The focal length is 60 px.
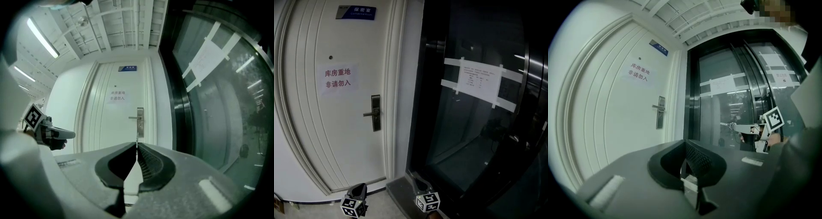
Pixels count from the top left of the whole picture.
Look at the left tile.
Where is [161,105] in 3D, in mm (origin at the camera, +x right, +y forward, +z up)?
(271, 710, 47)

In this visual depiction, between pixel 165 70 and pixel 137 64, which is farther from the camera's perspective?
pixel 137 64

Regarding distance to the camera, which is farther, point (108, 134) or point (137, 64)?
point (137, 64)

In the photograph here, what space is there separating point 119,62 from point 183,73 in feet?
3.315

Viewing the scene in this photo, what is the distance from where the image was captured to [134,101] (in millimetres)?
769

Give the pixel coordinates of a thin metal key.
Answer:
[137,137]

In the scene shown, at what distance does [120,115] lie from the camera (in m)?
0.730

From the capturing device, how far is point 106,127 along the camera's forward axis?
69.7cm

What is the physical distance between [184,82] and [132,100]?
653 mm

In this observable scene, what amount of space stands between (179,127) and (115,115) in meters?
0.709

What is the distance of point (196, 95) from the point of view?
0.457 meters

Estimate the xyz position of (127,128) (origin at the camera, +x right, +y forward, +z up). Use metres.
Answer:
(-0.112, 0.692, -0.205)

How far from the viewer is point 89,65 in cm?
94.1

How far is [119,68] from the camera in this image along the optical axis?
3.029 feet

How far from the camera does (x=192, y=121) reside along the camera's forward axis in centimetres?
48.7

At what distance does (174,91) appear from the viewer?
2.212 ft

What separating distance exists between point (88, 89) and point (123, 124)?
29.38 inches

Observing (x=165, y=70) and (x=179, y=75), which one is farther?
(x=165, y=70)
